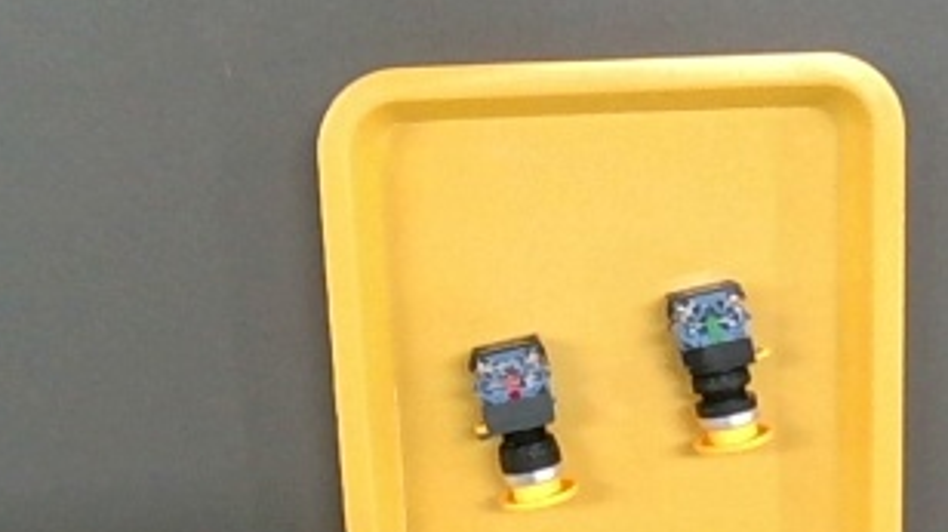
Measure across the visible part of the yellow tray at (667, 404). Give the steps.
True span ≈ 26.2 cm
Edges: (339, 417), (899, 396)
Apparent span = √((899 − 339)² + (417 − 396)²) = 560 px
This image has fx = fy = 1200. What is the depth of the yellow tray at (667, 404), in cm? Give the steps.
Depth = focal length × true span / apparent span = 1200 × 26.2 / 560 = 56.1 cm
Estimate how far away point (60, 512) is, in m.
0.585
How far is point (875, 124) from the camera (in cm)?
53.9
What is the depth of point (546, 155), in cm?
55.9
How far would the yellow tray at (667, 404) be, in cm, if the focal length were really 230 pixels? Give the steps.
Depth = focal length × true span / apparent span = 230 × 26.2 / 560 = 10.8 cm
